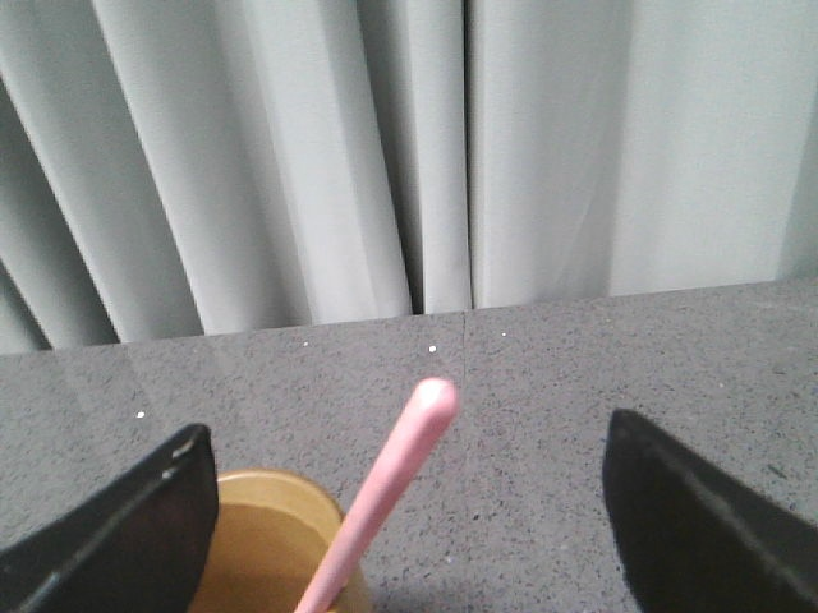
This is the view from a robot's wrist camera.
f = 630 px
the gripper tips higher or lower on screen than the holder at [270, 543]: higher
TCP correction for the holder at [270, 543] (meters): 0.05 left, 0.09 down
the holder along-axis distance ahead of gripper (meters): 0.08
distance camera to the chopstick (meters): 0.14
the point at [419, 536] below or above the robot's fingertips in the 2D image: below
